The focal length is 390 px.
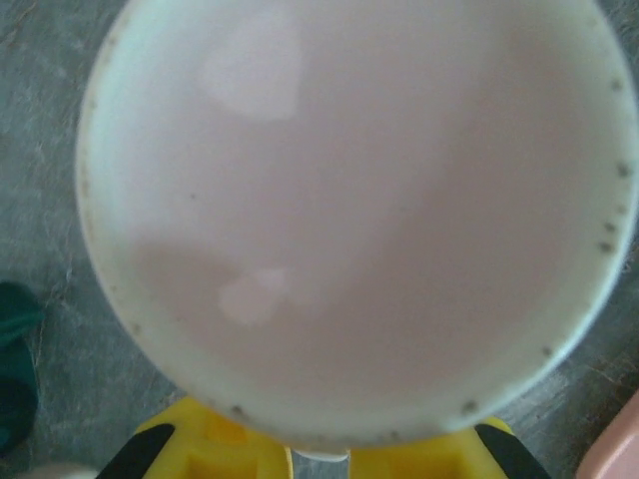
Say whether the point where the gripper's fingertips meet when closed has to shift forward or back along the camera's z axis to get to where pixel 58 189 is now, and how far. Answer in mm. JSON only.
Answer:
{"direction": "forward", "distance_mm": 59}

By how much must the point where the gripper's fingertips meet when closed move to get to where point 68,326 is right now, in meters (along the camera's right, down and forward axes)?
(-0.105, 0.002, 0.065)

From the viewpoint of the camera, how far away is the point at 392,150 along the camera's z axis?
6.2cm

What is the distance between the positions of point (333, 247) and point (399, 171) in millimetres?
16

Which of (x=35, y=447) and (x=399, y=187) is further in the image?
(x=35, y=447)

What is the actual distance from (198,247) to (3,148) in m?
0.14

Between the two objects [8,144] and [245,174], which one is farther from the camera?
[8,144]

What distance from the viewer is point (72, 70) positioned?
14.7cm

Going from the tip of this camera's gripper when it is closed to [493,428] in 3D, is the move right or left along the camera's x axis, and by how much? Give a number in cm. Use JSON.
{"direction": "right", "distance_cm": 2.7}

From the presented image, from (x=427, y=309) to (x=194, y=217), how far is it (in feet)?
0.13

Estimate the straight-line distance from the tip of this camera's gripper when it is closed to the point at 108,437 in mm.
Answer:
123

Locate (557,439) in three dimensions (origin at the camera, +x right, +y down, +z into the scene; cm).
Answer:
(8.5, 7.4, 14.0)

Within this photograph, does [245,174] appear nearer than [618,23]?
Yes

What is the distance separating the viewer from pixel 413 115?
0.06m

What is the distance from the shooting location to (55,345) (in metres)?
0.16

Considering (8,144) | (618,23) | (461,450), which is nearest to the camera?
(461,450)

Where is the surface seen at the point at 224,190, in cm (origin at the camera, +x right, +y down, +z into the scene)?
(-1.6, -0.8, 6.4)

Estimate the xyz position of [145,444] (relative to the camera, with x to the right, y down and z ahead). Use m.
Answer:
(-0.027, 0.031, 0.058)

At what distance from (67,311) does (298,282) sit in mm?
141

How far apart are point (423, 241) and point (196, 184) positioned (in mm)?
38

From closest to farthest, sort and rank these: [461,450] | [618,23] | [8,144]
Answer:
[461,450]
[618,23]
[8,144]

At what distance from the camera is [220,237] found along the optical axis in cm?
6.4

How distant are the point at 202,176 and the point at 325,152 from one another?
0.02m

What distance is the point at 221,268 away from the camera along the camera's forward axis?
0.206ft

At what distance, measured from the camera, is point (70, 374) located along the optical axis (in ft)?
0.53

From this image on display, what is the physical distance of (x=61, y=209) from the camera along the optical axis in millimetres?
153

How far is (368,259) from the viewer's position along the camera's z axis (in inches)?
2.42
